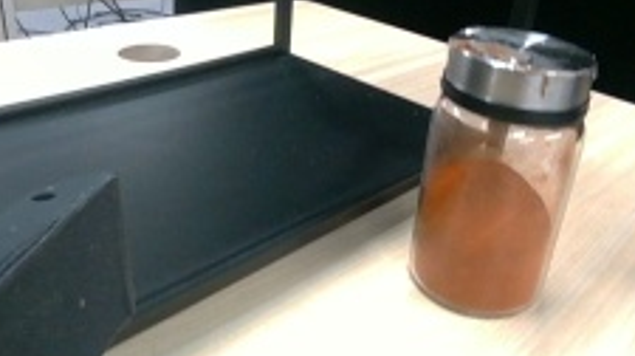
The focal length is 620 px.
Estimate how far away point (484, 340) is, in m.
0.245
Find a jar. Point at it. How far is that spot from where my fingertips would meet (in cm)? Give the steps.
Where the fingertips would meet: pixel (424, 185), depth ≈ 11.4 cm
Jar: pixel (500, 190), depth ≈ 22.5 cm
Forward = object depth − fingertip depth = 22.5 − 11.4 = 11.1 cm
Right of the fingertips ≈ 3.7 cm
Down from the fingertips ≈ 0.9 cm
Distance = √(forward² + right² + down²) = √(11.1² + 3.7² + 0.9²) = 11.7 cm
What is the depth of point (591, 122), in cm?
46.0
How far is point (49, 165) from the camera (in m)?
0.312
